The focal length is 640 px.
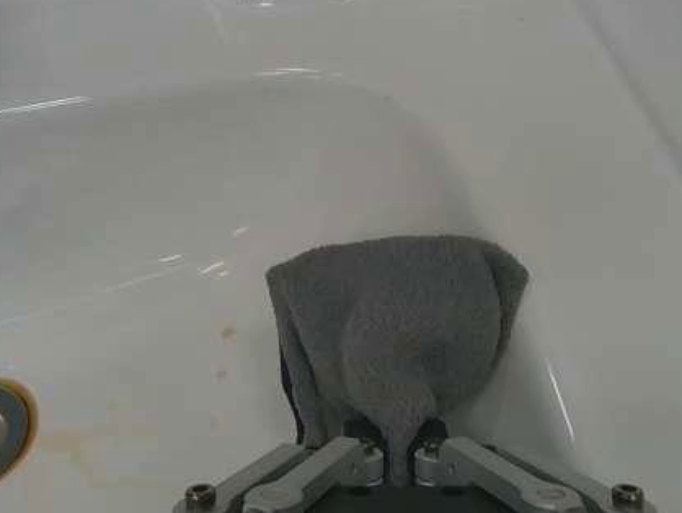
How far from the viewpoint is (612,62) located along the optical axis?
28.3 centimetres

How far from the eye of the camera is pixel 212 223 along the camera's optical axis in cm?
34.1

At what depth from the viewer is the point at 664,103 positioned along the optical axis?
0.856 feet

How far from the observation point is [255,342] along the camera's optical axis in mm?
333

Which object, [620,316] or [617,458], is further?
[620,316]

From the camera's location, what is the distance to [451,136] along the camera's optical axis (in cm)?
27.0

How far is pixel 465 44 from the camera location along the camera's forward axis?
0.978 ft

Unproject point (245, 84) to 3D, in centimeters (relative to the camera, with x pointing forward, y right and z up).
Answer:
(30.3, -4.5, 8.0)

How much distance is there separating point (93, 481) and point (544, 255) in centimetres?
24.5

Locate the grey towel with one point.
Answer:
[397, 327]

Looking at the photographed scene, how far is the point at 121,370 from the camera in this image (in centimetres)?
34.2

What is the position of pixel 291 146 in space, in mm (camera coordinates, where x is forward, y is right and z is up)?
(308, -24, 52)

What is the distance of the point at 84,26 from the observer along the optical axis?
32.4 cm

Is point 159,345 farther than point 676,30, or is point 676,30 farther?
point 159,345

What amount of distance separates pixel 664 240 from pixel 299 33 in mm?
191

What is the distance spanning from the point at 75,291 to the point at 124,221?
5.0 cm

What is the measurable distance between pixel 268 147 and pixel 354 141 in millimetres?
46

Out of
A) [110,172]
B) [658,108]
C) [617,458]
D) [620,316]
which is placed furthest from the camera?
[110,172]
